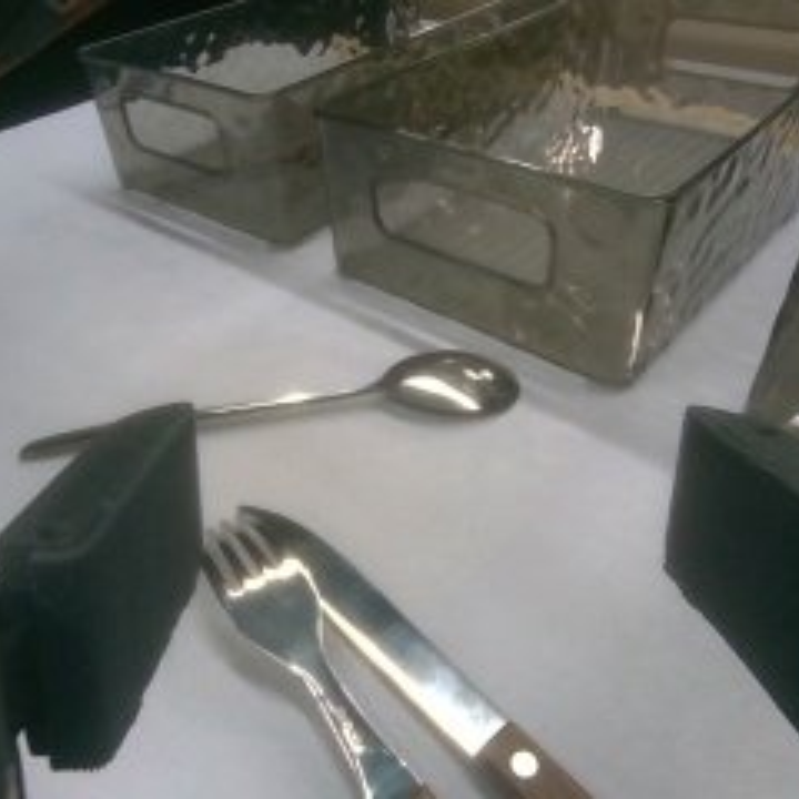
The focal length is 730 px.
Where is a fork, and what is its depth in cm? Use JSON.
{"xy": [264, 587], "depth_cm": 19.5}
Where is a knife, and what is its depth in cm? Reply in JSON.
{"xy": [504, 757], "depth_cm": 16.7}
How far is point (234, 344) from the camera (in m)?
0.31
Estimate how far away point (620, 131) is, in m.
0.45
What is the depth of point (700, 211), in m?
0.24
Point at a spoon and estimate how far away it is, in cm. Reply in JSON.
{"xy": [451, 384], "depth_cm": 27.8}
